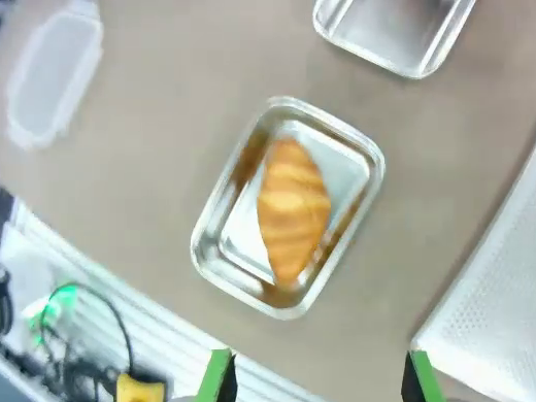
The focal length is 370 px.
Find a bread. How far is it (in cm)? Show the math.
Location: (294, 205)
Edges: (280, 140), (305, 266)
Size in pixels = √((305 - 280)² + (266 - 140)²) = 128 px
Real size ≈ 12.5 cm
Depth = focal length × real size / size in pixels = 370 × 12.5 / 128 = 36.1 cm
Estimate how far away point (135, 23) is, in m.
0.352
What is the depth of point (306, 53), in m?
0.350
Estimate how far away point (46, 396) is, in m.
0.578
